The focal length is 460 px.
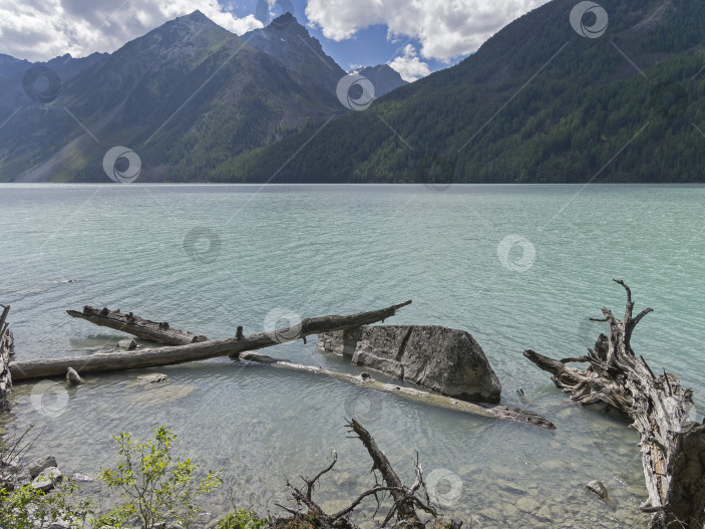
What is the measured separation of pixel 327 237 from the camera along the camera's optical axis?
45387mm

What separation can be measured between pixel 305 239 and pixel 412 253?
1253 cm

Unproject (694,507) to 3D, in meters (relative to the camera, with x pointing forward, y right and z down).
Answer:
(6.33, 4.58, 3.26)

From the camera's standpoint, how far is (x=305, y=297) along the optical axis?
22070 mm

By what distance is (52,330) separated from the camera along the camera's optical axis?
1702cm

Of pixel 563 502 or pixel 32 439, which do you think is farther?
pixel 32 439

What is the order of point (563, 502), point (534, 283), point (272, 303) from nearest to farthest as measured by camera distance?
point (563, 502) < point (272, 303) < point (534, 283)

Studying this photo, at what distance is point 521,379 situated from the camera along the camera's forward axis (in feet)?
42.5

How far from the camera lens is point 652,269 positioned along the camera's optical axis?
29.4m

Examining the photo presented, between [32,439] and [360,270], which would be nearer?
[32,439]

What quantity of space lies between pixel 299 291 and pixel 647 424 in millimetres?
17137

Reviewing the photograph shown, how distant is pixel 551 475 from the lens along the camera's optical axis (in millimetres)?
8476

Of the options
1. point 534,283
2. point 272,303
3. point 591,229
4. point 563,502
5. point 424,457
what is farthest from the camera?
point 591,229

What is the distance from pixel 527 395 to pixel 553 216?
206 feet

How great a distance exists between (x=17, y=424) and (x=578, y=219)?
218ft

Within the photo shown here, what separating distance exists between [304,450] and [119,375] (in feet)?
22.7

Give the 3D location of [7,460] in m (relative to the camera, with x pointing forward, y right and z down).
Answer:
(7.78, -5.92, 3.36)

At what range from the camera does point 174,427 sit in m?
10.1

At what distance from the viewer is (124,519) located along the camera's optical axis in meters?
6.46

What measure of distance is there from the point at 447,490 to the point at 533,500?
139 centimetres

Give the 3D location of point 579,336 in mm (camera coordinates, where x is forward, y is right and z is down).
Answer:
(16507, 7966, 2547)

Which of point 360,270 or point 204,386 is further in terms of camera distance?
point 360,270

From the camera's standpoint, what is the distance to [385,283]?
82.8 feet
